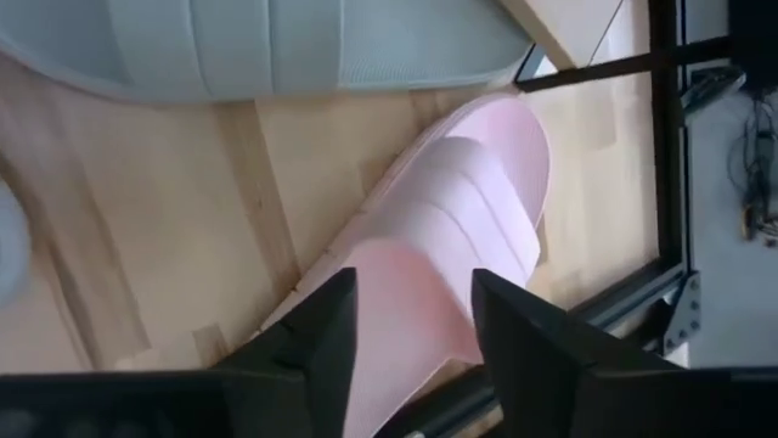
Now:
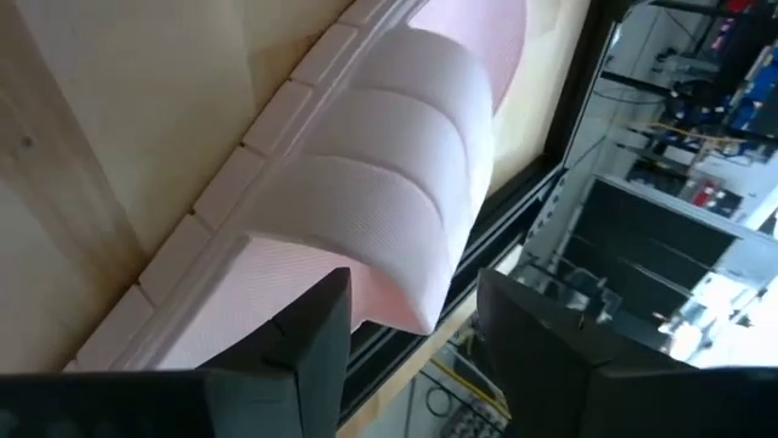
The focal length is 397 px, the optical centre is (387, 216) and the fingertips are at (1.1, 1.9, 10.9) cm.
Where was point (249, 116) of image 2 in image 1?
[361, 197]
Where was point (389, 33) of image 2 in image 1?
[435, 142]
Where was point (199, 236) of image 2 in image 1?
[329, 262]
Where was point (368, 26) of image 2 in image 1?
[423, 141]
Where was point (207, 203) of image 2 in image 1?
[335, 245]
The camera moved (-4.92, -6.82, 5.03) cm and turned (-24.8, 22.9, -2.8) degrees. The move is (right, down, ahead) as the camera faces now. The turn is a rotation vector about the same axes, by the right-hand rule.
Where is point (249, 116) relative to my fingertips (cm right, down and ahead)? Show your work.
Match in image 1: (361, 197)
Lens distortion: small
Without the rotation = (361, 197) rotated by (24.8, -22.9, 2.8) degrees = (175, -15)
Disparity in y = -15 − 116 = -131 px
Pixels from centre = -15 − 216 = -231 px
Depth = (focal length × move down − pixels from centre × move ahead) / disparity = (397 × (-6.82) − (-231) × 5.03) / (-131) = (-2707.54 − (-1161.93)) / (-131) = -1545.61 / (-131) = 11.8 cm
Right of the camera = (x − centre x) × depth / focal length = (249 − 387) × 11.8 / 397 = -4.1 cm
Down from the camera = (y − centre y) × depth / focal length = (116 − 216) × 11.8 / 397 = -3.0 cm
Offset = (right, down, depth) − fingertips = (-4.1, -3.0, 11.8) − (1.1, 1.9, 10.9) = (-5.2, -4.9, 0.9) cm
If I closed now, would that point be between the fingertips? no
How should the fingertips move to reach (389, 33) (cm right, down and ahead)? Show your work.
Match in image 1: (435, 142)
Lens distortion: small
Without the rotation = (435, 142) rotated by (24.8, -22.9, 2.8) degrees = (273, -76)
Disparity in x = 273 − 389 = -116 px
Pixels from centre = 273 − 387 = -114 px
Depth = (focal length × move right − pixels from centre × move ahead) / disparity = (397 × (-4.92) − (-114) × 5.03) / (-116) = (-1953.24 − (-573.42)) / (-116) = -1379.82 / (-116) = 11.9 cm
Right of the camera = (x − centre x) × depth / focal length = (389 − 387) × 11.9 / 397 = 0.1 cm
Down from the camera = (y − centre y) × depth / focal length = (33 − 216) × 11.9 / 397 = -5.5 cm
Offset = (right, down, depth) − fingertips = (0.1, -5.5, 11.9) − (1.1, 1.9, 10.9) = (-1.0, -7.4, 1.0) cm
If I closed now, would that point be between the fingertips? no
